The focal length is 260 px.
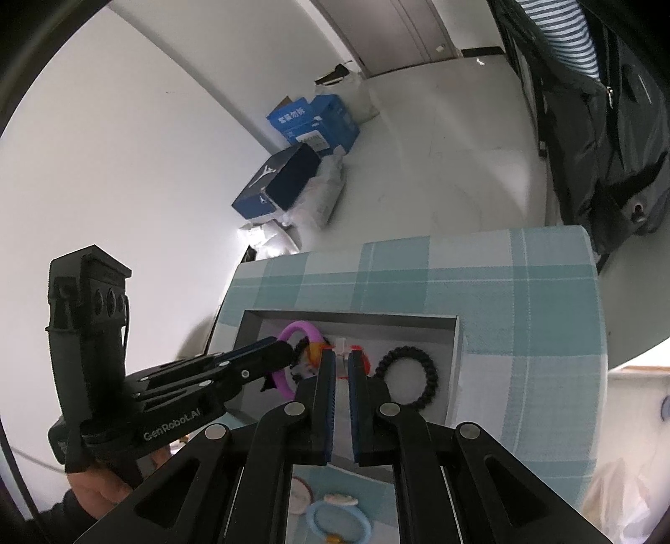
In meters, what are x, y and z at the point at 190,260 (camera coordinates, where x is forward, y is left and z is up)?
(0.902, 0.606, 0.117)

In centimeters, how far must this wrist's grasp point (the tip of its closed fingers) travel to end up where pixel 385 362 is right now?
7.5

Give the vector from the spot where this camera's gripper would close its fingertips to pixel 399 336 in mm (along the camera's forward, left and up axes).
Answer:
(65, -43, 1)

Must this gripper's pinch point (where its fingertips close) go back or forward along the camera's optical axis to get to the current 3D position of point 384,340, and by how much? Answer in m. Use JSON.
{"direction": "forward", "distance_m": 0.075}

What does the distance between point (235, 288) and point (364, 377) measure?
0.314 meters

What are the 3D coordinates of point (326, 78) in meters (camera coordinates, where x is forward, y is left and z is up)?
(1.029, 0.084, 1.126)

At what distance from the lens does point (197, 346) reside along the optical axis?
3.107 ft

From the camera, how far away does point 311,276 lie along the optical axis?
285 millimetres

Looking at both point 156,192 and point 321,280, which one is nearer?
point 321,280

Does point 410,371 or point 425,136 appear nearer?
point 410,371

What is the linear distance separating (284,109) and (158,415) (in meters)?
1.305

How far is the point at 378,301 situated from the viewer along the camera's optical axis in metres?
0.228

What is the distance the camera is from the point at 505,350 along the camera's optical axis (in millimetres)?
154

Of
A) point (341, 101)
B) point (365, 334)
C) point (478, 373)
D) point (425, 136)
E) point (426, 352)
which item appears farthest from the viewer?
point (341, 101)

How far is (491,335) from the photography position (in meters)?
0.164

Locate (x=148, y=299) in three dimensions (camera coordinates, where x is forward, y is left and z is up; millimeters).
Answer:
(765, 725, -35)

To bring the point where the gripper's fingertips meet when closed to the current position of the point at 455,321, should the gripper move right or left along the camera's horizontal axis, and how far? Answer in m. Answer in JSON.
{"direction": "right", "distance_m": 0.059}

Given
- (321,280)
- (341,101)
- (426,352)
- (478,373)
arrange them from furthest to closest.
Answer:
(341,101)
(321,280)
(426,352)
(478,373)

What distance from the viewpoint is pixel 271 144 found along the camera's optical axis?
3.792ft

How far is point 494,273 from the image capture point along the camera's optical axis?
18.1cm

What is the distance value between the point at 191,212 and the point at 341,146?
77.7cm

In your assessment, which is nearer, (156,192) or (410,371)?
(410,371)

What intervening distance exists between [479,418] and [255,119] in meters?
1.422

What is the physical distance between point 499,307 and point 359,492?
18.3 cm

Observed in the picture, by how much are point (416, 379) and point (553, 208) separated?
0.680m

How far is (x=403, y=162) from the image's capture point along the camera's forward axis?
37.70 inches

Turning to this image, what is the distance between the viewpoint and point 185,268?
34.88 inches
